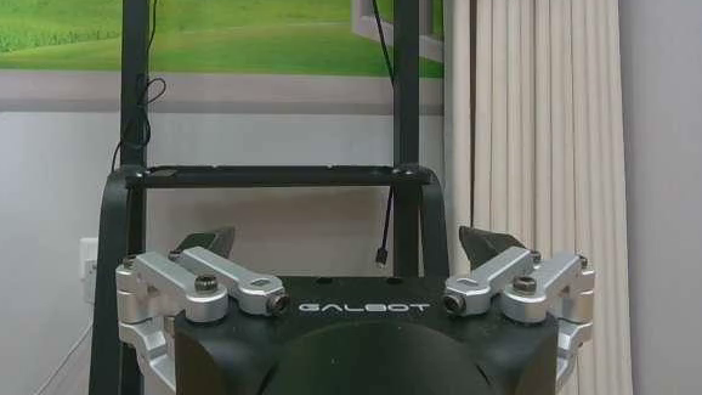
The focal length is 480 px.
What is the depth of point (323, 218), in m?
1.029
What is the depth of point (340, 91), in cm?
103.8
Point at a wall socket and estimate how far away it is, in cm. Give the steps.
Pixel: (85, 257)
Edge pixels: (88, 237), (88, 303)
Size in pixels = 303 - 237 = 66 px
Actual size ≈ 13.2 cm
Depth = focal length * actual size / size in pixels = 480 * 13.2 / 66 = 96.0 cm
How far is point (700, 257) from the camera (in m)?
0.855
